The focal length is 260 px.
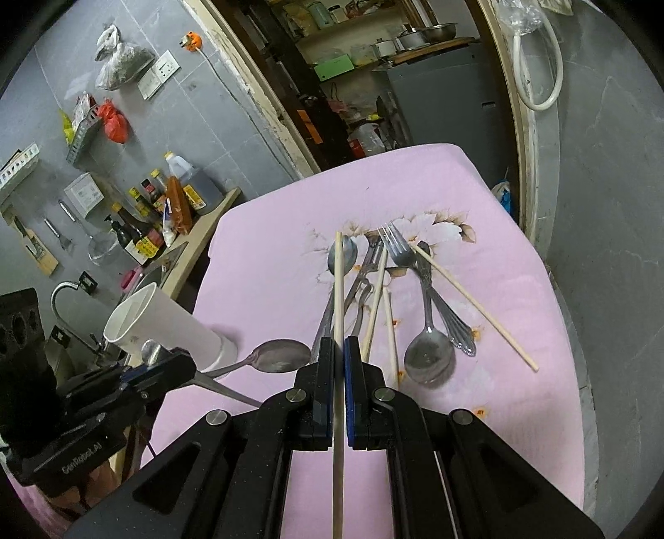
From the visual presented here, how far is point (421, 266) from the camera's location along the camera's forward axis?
24.6cm

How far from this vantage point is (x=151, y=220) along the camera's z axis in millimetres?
733

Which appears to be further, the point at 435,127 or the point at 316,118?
the point at 316,118

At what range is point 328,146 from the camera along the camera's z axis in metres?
1.371

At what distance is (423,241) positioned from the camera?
26.7cm

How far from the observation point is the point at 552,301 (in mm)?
159

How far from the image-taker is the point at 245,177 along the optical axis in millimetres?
735

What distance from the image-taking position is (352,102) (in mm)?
1522

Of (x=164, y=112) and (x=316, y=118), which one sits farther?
(x=316, y=118)

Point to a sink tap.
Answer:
(54, 301)

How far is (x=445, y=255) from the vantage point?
240 millimetres

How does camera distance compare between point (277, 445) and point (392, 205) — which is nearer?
point (277, 445)

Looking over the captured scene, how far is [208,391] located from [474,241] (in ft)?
1.142

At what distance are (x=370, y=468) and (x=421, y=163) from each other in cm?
39.7

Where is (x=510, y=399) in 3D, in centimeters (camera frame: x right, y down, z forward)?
(12.1, 8.1, 12.9)

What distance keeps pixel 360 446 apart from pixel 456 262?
20.8 centimetres

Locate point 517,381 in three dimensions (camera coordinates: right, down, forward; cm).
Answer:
(12.8, 7.1, 13.3)

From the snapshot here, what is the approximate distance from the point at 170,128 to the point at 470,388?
0.939 metres

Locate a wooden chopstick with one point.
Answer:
(338, 282)
